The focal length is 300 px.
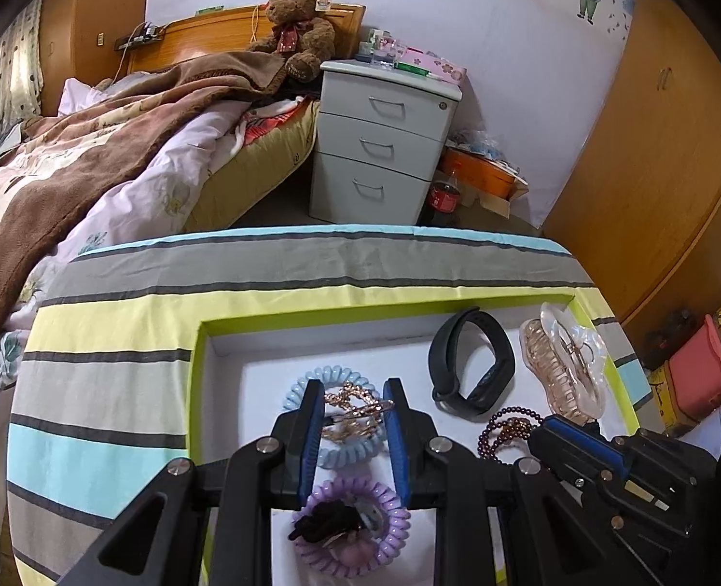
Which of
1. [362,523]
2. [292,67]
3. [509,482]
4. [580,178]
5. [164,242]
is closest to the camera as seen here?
[509,482]

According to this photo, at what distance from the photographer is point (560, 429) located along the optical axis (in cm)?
11.1

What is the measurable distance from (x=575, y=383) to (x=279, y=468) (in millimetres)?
175

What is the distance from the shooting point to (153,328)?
0.507ft

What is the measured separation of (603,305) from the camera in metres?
0.267

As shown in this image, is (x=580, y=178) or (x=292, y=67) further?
(x=580, y=178)

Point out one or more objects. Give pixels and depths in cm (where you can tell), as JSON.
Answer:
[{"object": "purple coil tie", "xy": [352, 530]}, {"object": "striped cloth", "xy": [116, 366], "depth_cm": 13.2}, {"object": "light-blue coil tie", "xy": [352, 450]}, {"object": "bed", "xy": [91, 148]}, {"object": "dark purple bead bracelet", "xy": [502, 433]}, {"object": "gold hair clip", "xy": [357, 409], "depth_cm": 13.4}]

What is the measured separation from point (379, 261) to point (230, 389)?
5.62 inches

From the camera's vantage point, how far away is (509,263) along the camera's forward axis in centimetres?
26.7

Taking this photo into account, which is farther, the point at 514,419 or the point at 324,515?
the point at 514,419

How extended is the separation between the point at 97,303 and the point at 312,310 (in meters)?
0.170

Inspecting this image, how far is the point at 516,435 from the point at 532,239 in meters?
0.263

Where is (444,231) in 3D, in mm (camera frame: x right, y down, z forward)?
(81, -60, 276)

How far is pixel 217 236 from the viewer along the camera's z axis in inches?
8.57

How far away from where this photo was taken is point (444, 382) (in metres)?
0.144

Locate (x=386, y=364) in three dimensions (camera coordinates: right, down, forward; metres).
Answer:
(0.015, 0.042, 0.169)

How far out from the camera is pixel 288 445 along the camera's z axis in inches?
3.05

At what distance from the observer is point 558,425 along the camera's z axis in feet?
0.375
